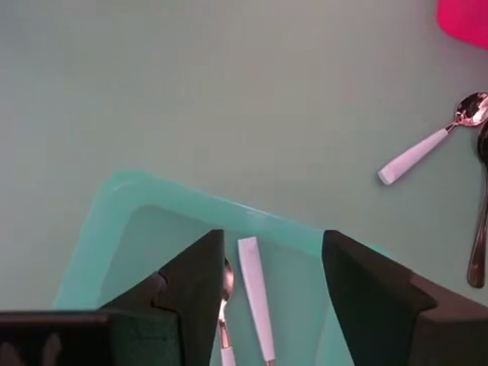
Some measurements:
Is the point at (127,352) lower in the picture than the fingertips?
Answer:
yes
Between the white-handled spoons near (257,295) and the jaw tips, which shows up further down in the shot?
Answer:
the white-handled spoons near (257,295)
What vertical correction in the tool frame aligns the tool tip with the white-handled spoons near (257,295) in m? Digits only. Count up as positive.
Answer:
-0.104
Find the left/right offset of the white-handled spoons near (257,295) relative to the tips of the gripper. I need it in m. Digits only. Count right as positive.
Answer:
-0.001
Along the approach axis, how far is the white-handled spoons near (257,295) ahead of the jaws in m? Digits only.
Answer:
0.106
